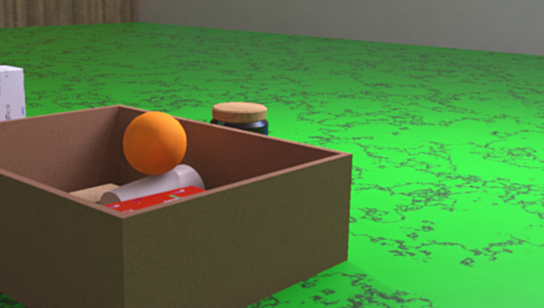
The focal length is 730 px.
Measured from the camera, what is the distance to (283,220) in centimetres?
70.5

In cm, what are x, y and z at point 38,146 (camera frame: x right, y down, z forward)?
(-29.8, -1.0, 93.6)

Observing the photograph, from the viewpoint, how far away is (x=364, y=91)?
2.007 m

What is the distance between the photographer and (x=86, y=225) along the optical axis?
59.0cm

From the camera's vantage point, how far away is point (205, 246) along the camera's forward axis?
630mm

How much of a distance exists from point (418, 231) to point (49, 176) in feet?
1.567

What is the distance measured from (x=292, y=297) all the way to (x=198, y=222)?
145 mm

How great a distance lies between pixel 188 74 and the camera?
2.259 meters

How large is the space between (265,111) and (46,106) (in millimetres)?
894

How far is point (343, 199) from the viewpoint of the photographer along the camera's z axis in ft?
2.547

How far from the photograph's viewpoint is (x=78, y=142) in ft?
3.219

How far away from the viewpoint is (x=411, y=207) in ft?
3.260

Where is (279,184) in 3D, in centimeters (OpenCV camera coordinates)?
(0.7, 2.9, 69.1)

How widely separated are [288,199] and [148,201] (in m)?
0.159

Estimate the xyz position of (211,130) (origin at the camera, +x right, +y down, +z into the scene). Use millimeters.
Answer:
(-75, -29, 903)

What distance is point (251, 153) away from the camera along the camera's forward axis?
86.3cm
